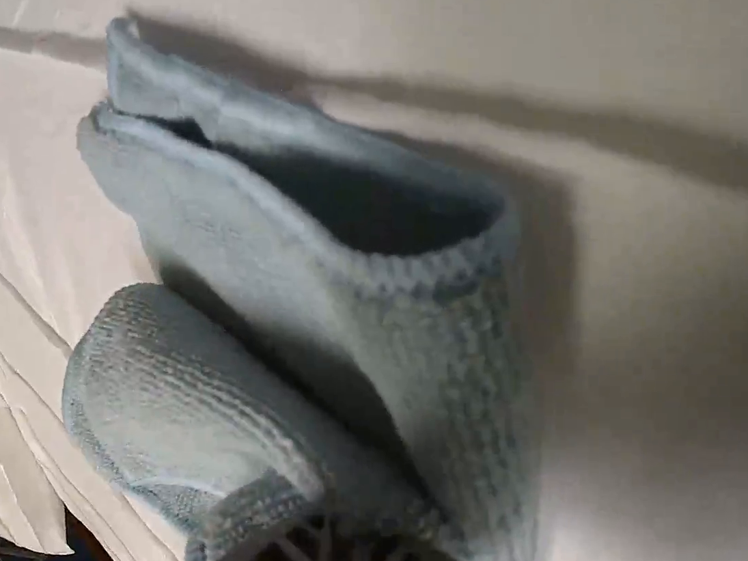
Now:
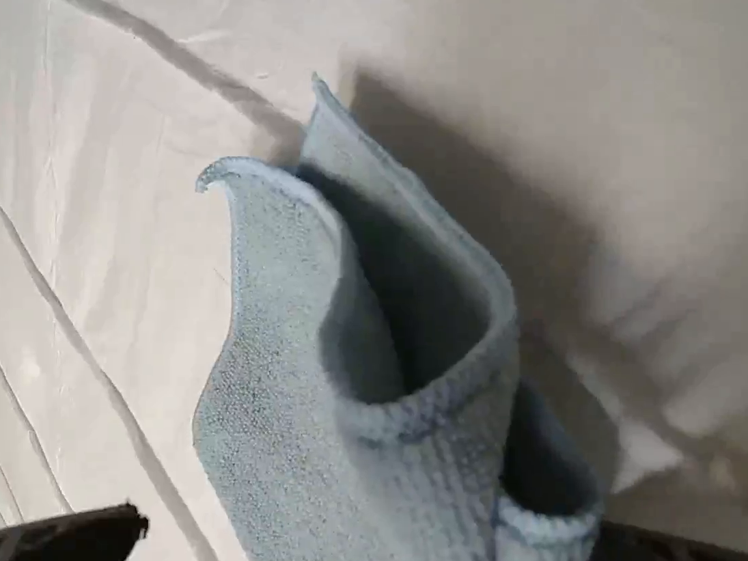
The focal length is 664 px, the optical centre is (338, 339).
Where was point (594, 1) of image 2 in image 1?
out of view
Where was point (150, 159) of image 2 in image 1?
[47, 157]
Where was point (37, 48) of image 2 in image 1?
out of view
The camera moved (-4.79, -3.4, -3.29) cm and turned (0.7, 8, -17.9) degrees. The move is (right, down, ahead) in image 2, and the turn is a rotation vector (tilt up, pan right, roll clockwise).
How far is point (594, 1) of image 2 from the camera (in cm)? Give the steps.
Match in image 1: out of view, so can't triangulate
Depth by eye ≈ 11.6 cm
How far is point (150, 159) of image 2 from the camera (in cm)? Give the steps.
Match in image 1: (47, 157)
Lens distortion: too large to triangulate
Depth by eye ≈ 29.0 cm
